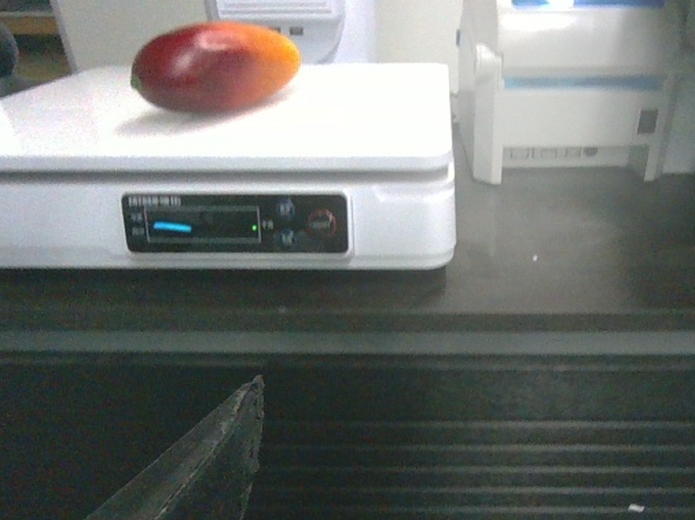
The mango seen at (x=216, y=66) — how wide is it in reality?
about 6.0 cm
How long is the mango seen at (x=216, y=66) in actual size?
about 11.5 cm
